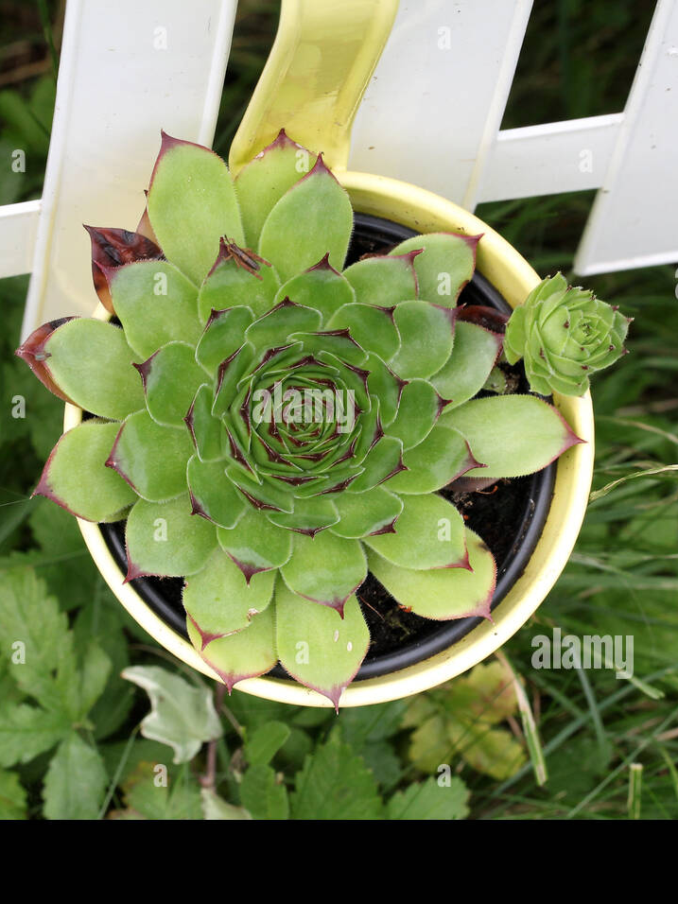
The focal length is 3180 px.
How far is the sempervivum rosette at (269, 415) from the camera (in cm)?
77.8
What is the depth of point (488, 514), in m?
0.808
